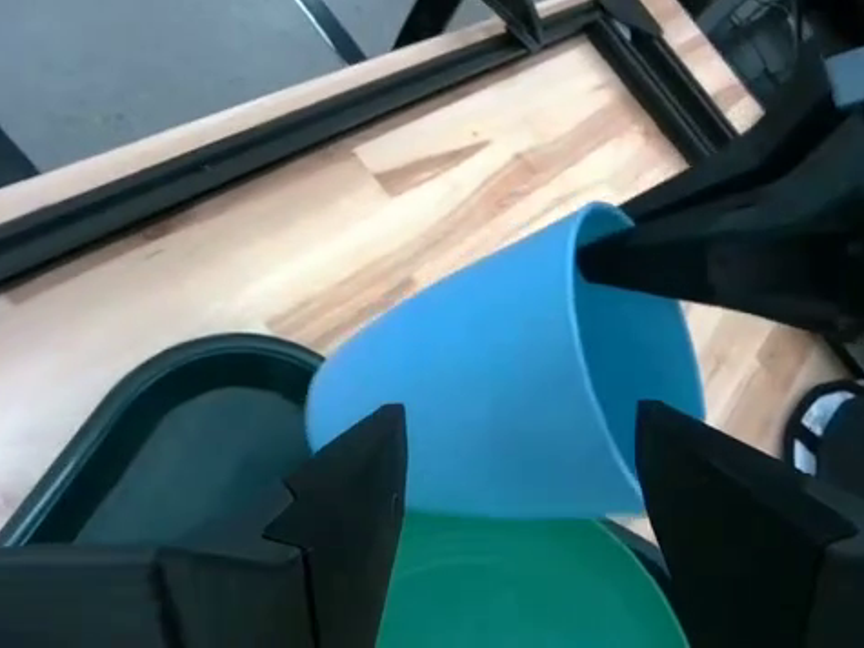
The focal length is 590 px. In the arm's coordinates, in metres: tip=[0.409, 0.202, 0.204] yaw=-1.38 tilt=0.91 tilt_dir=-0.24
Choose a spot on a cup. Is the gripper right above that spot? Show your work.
Cup: pixel (519, 357)
Where the gripper would land: (443, 464)
Error right in the image ≈ 0.003 m
Error up in the image ≈ 0.017 m
Image right, in the arm's axes = (cos(yaw), sin(yaw)) = (cos(-1.38), sin(-1.38)) = (0.190, -0.982)
Image up, in the arm's axes = (-sin(yaw), cos(yaw)) = (0.982, 0.190)
Move = error right × image right + error up × image up = 0.003 × (0.190, -0.982) + 0.017 × (0.982, 0.190) = (0.017, 0.000) m
New position = tip + move = (0.409, 0.202) + (0.017, 0.000) = (0.426, 0.202) m
Distance to move = √(0.017² + 0.000²) = 0.017 m
Lined up (within 0.02 m)? 0.017 < 0.02, so yes
